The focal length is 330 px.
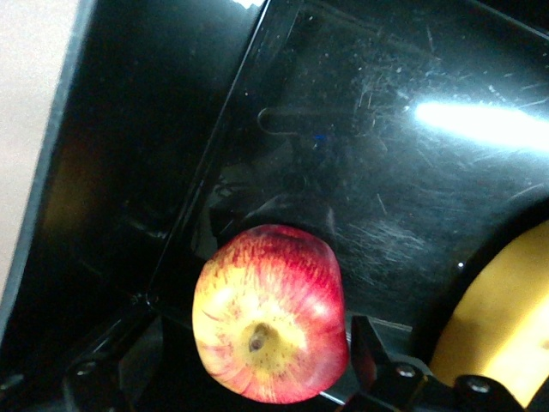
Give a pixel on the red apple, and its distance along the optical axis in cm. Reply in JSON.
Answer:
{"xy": [270, 326], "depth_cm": 12.5}

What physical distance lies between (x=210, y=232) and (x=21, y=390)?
0.11 metres

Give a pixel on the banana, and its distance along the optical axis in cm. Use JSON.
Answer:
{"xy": [502, 336], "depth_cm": 14.3}

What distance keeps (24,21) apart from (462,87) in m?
0.22

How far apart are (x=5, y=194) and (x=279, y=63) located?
184mm

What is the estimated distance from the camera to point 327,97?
0.16 m

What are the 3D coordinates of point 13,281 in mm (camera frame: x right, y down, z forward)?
(-73, 20, 91)

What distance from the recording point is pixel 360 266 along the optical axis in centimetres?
18.1

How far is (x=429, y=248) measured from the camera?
174 mm

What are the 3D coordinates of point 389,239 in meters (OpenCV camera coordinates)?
(0.059, 0.016, 0.176)

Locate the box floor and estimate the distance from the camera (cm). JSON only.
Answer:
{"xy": [386, 172], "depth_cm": 16.7}

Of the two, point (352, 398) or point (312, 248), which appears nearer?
point (352, 398)

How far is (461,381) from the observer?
0.10m

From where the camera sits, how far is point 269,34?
0.16 meters

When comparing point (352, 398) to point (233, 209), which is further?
point (233, 209)

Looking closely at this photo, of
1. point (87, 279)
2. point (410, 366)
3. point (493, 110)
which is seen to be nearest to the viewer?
point (410, 366)

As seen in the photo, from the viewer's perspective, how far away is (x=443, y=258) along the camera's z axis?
17.4 cm

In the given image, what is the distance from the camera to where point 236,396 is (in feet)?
0.59

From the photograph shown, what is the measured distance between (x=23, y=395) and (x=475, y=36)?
21.5 centimetres

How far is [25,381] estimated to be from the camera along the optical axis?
0.323 feet
